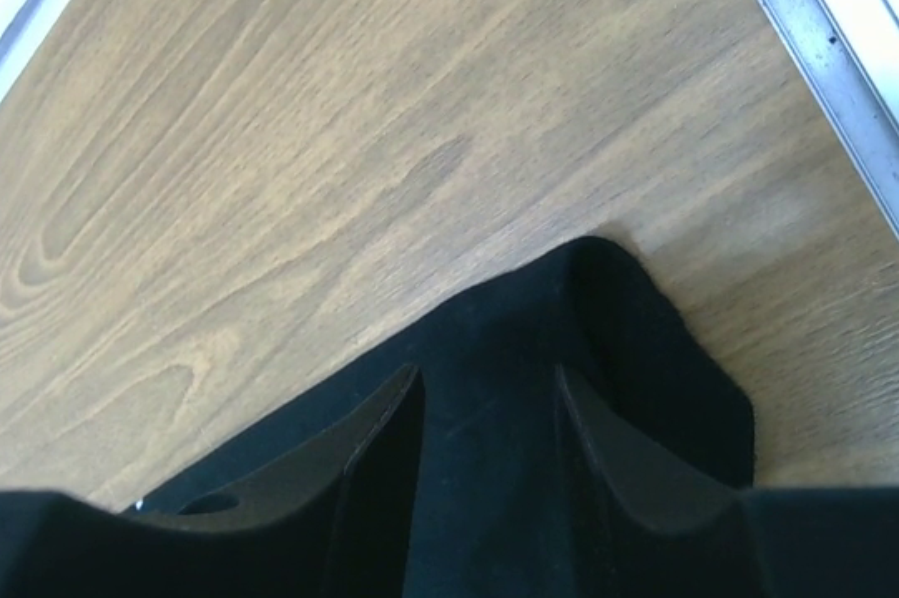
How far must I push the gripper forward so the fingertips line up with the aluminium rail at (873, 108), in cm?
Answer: around 4.4 centimeters
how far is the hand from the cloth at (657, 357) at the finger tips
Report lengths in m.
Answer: around 0.038 meters
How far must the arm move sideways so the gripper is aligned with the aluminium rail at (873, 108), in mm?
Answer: 87 millimeters right
